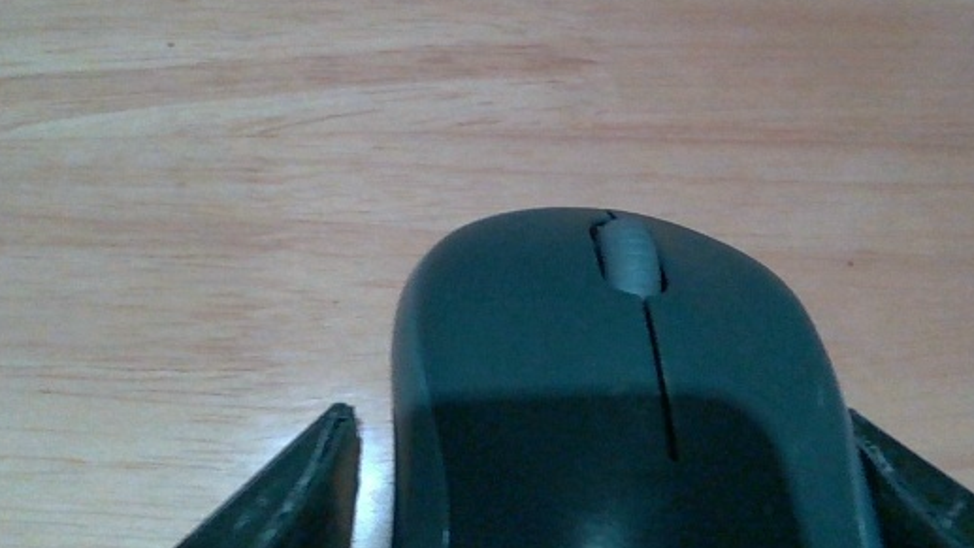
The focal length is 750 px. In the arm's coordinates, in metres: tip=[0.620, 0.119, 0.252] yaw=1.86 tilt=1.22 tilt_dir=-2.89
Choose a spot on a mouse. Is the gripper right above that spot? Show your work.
Mouse: pixel (626, 466)
Spot straight below the gripper: (581, 435)
Offset right in the image: about 0.002 m
Offset up in the image: about -0.012 m
Image right, in the arm's axes = (cos(yaw), sin(yaw)) = (cos(1.86), sin(1.86)) = (-0.285, 0.958)
Image up, in the arm's axes = (-sin(yaw), cos(yaw)) = (-0.958, -0.285)
Move = offset right * image right + offset up * image up = 0.002 * (-0.285, 0.958) + (-0.012) * (-0.958, -0.285) = (0.011, 0.005) m
Target = tip + move = (0.620, 0.119) + (0.011, 0.005) = (0.631, 0.124) m
Distance to move = sqrt(0.011^2 + 0.005^2) = 0.012 m
Lined up (within 0.02 m)? 0.012 < 0.02, so yes
